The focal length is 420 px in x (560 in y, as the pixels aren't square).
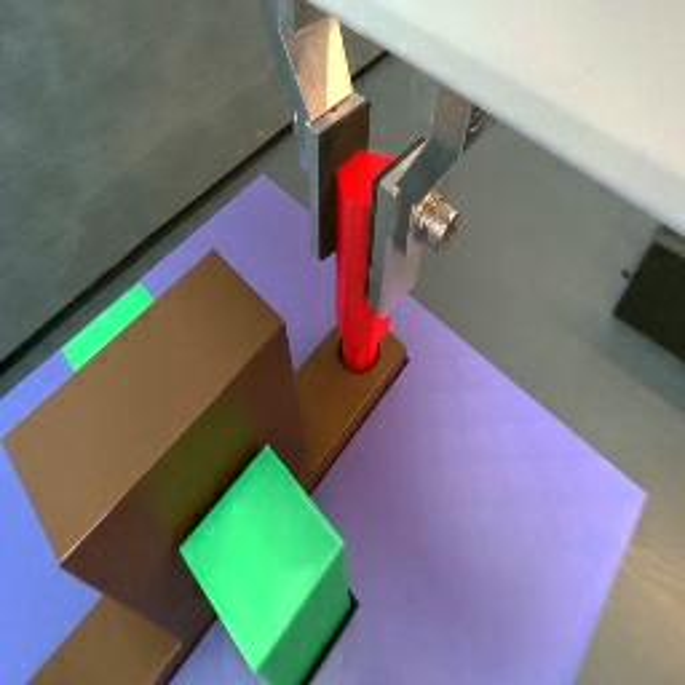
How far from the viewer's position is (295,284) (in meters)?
0.217

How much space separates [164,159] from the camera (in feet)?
1.029

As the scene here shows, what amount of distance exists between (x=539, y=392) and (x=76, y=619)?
239mm

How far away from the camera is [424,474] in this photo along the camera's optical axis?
0.169 meters

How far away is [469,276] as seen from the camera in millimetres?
287

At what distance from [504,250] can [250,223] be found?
0.178 meters

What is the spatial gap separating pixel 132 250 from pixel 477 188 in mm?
264

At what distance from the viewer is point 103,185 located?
0.293 meters

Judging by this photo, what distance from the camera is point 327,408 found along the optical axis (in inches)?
6.79

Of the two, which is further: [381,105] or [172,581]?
[381,105]

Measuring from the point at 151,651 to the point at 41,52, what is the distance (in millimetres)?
292

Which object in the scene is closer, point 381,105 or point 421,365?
point 421,365

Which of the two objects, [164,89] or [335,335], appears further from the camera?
[164,89]

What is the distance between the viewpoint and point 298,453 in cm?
14.1

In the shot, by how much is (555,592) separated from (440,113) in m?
0.129

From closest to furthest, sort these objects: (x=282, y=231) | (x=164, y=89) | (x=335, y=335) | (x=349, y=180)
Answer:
(x=349, y=180), (x=335, y=335), (x=282, y=231), (x=164, y=89)

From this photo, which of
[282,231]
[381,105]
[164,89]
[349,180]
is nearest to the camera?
[349,180]

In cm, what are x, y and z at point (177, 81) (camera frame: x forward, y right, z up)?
(31.7, -11.9, 15.1)

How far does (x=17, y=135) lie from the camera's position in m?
0.267

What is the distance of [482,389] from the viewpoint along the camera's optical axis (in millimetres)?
185

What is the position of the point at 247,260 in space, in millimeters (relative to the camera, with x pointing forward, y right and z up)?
(227, -47, 34)

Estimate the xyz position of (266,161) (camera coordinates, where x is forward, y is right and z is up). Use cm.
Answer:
(35.6, -5.8, 11.7)

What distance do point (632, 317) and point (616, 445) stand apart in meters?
0.070
